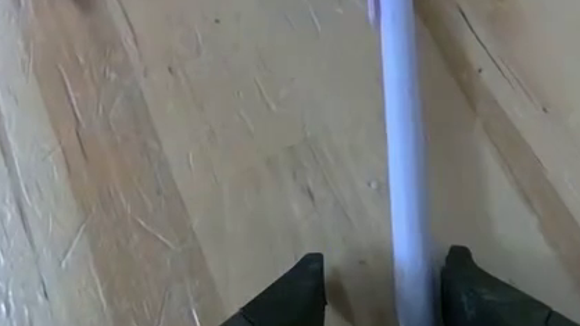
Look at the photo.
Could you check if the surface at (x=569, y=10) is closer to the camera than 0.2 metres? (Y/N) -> Y
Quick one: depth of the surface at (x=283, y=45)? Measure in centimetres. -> ~11.4 centimetres
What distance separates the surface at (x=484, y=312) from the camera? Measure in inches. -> ~2.9 inches
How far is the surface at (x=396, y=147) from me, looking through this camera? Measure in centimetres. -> ~9.6 centimetres
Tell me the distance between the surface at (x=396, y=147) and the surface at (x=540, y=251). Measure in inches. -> ~1.5 inches
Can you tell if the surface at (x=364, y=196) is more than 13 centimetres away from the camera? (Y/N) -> N
